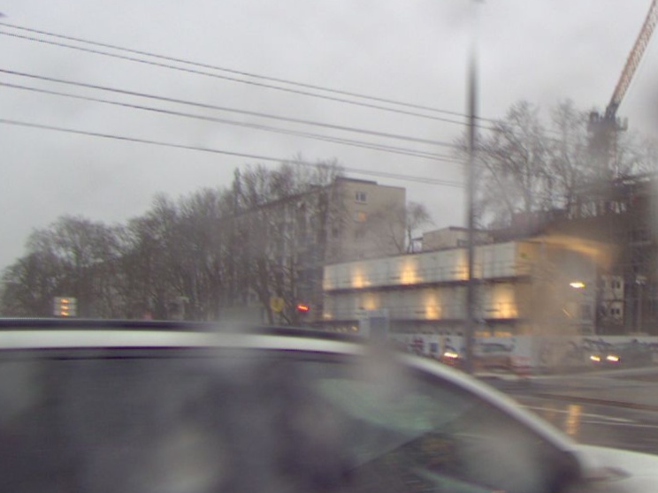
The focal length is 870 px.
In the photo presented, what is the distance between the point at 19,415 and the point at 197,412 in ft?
1.45

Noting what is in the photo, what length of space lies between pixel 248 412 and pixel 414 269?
70270 millimetres

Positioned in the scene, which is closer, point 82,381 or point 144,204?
point 82,381

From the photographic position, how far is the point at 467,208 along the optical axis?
3358 centimetres

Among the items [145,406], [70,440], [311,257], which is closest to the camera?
[145,406]

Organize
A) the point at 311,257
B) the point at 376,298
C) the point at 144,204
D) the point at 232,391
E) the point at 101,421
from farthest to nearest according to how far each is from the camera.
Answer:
the point at 376,298 > the point at 144,204 > the point at 311,257 > the point at 101,421 > the point at 232,391

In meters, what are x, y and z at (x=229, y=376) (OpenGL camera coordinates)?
(-0.27, -0.35, -2.39)

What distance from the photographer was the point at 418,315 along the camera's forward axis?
234 ft

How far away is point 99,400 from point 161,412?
16cm

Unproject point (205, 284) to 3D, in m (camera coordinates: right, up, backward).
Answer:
(-7.86, -2.50, -57.14)

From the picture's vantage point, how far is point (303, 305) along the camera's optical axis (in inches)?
1859

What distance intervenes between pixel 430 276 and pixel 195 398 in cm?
6769

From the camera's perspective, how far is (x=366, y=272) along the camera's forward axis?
78929 mm

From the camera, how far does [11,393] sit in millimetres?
2267

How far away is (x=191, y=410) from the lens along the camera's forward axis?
89.7 inches

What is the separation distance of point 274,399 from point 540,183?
1137 inches

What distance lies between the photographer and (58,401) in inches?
91.1

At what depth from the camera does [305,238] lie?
48277mm

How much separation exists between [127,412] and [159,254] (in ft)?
173

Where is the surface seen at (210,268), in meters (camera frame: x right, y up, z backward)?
(-7.20, -1.38, -54.81)

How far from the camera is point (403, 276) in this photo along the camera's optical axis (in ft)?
242

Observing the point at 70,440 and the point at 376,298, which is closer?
the point at 70,440
